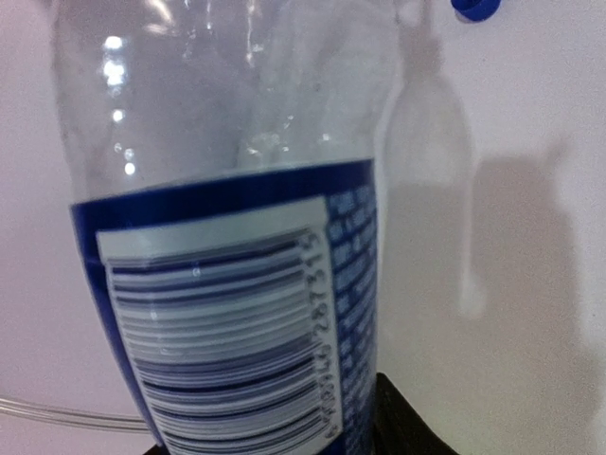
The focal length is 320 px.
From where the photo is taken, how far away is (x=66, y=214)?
472 mm

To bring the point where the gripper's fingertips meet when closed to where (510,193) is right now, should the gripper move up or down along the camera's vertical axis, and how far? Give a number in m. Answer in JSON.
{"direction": "up", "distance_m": 0.066}

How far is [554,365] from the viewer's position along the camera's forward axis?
92 mm

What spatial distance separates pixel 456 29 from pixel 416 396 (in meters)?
0.22

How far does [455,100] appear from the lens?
0.530 feet

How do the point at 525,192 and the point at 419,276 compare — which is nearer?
the point at 525,192

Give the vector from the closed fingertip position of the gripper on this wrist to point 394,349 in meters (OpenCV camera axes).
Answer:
(0.055, 0.023, 0.083)

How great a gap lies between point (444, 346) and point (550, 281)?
0.210 ft

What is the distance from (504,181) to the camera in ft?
0.43

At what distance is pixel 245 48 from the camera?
23.4 cm

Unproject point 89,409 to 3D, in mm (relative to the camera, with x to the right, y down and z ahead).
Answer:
(-487, 430, 547)

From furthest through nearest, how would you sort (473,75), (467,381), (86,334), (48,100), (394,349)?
(86,334)
(48,100)
(394,349)
(473,75)
(467,381)

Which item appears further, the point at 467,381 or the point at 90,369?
the point at 90,369

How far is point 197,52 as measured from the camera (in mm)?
231

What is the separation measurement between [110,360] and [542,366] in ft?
2.35

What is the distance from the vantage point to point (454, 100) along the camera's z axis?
0.16 m

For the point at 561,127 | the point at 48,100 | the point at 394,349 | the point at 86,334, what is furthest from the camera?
the point at 86,334

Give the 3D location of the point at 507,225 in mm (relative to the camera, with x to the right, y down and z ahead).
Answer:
(94, 1, 126)

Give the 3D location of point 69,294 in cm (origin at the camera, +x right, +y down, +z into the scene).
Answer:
(-44.3, 13.8, 49.8)

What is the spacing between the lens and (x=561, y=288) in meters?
0.10

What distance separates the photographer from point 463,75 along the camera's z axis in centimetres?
15.7

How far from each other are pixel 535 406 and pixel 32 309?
73.4 centimetres

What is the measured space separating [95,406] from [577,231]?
0.85m

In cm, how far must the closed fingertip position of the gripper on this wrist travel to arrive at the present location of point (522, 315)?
9.7

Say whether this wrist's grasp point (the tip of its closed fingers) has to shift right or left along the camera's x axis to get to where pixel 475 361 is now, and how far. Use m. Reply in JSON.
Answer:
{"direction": "right", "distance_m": 0.081}

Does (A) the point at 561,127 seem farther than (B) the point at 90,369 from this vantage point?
No

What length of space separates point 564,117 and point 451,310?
4.23 inches
